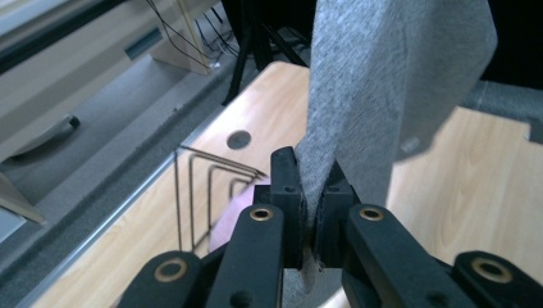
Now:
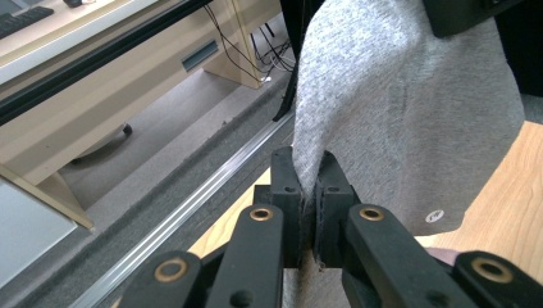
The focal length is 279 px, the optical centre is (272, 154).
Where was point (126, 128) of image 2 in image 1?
[72, 121]
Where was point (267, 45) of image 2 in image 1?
[213, 32]
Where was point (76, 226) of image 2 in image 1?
[24, 221]
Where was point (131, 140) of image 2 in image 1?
[79, 132]
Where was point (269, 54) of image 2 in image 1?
[217, 40]
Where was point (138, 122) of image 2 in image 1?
[86, 114]
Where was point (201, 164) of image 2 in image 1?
[153, 151]
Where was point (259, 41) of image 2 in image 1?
[205, 28]
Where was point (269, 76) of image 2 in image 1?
[218, 62]
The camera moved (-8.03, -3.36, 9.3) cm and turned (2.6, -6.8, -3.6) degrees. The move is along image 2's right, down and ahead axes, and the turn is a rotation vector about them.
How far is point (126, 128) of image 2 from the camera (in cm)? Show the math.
In image 1: (72, 121)
Lens distortion: small
With the camera's turn undone = (72, 121) rotated by (-2.6, 6.8, 3.6) degrees = (121, 125)
Disparity in x = 121 − 126 = -5 px, too small to triangulate
Depth ≈ 165.6 cm
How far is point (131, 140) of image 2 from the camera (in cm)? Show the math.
In image 1: (79, 132)
Lens distortion: small
With the camera's turn undone = (79, 132) rotated by (-2.6, 6.8, 3.6) degrees = (126, 136)
Disparity in x = 126 − 131 = -5 px, too small to triangulate
Depth ≈ 163.0 cm
